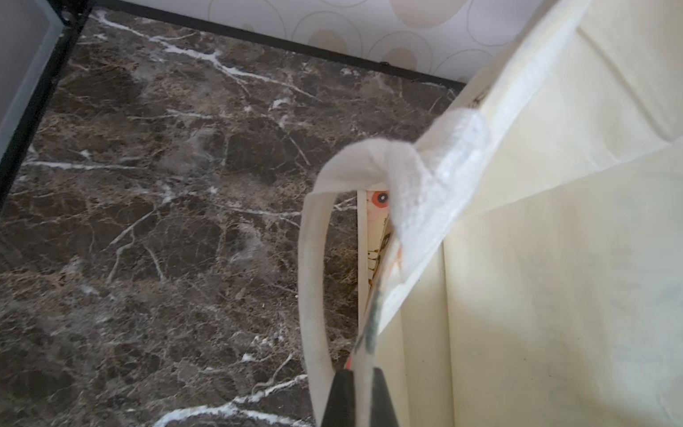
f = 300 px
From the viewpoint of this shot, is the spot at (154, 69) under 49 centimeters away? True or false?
True
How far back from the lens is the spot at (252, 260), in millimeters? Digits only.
310
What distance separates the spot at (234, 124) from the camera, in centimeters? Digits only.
35.7
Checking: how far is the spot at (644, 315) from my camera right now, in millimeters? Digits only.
184
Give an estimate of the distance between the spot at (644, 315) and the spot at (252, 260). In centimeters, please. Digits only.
31.6
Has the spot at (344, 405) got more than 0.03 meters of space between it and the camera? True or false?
True
